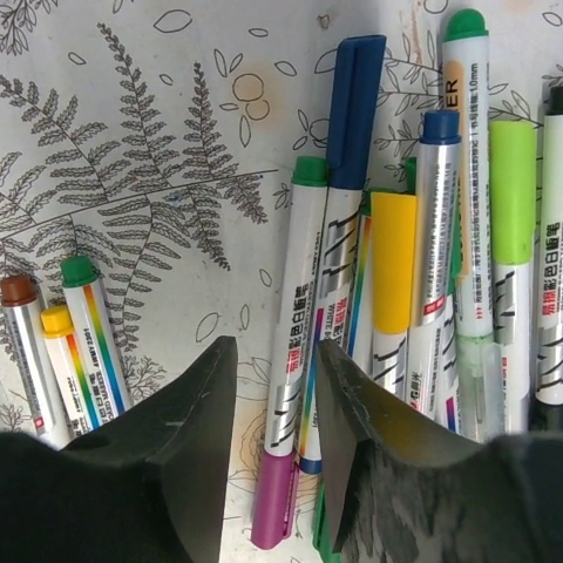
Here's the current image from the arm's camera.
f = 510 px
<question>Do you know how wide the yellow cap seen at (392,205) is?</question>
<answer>11 millimetres</answer>
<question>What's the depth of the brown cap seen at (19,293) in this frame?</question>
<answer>159 millimetres</answer>
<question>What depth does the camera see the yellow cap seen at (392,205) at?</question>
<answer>135 millimetres</answer>
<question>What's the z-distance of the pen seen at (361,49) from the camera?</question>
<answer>133 millimetres</answer>
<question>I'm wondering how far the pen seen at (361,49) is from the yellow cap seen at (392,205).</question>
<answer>42 millimetres</answer>
